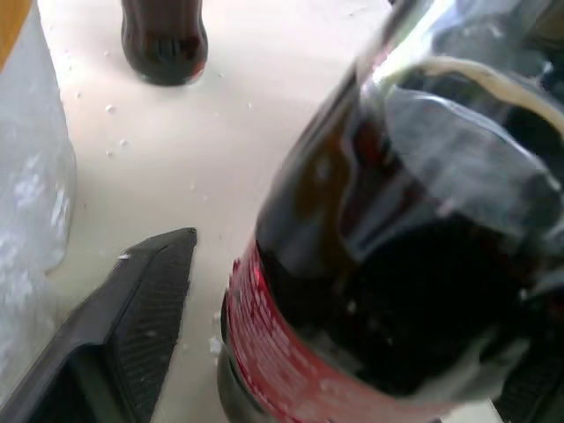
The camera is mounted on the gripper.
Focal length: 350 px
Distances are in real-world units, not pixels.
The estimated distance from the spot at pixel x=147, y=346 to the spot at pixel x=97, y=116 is 18.7 cm.
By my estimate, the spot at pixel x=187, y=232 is 9.5 cm from the camera.
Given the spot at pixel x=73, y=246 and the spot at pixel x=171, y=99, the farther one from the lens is the spot at pixel x=171, y=99.
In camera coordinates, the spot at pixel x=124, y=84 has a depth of 23.2 cm.
